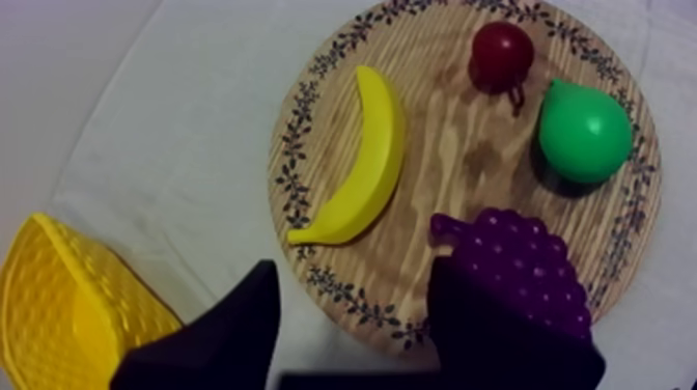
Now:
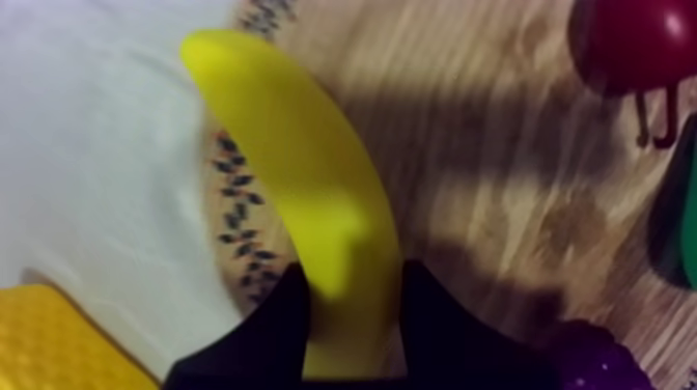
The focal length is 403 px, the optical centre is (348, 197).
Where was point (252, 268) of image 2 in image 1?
[292, 198]
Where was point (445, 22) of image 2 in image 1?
[406, 69]
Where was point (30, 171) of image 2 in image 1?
[131, 162]
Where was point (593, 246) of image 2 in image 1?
[496, 172]
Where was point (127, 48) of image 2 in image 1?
[234, 84]
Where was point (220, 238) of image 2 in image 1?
[278, 178]
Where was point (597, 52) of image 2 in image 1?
[476, 67]
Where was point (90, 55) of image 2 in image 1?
[206, 88]
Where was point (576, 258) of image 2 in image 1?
[487, 180]
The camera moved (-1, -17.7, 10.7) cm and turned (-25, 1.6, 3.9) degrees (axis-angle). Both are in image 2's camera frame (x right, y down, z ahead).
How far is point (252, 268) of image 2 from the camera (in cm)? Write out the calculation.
Same point in image 1: (292, 198)
Lens distortion: small
Without the rotation = (292, 198) rotated by (25, -1.6, -3.9) degrees = (268, 15)
Disparity in y = 15 − 268 = -253 px
Pixels from centre = 15 − 197 = -182 px
Depth = (focal length × move down − pixels from centre × move ahead) ÷ disparity = (403 × (-17.7) − (-182) × 10.7) ÷ (-253) = (-7133.1 − (-1947.4)) ÷ (-253) = -5185.7 ÷ (-253) = 20.5 cm
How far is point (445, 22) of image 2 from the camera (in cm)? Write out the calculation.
Same point in image 1: (406, 69)
Lens distortion: too large to triangulate
Depth ≈ 15.7 cm
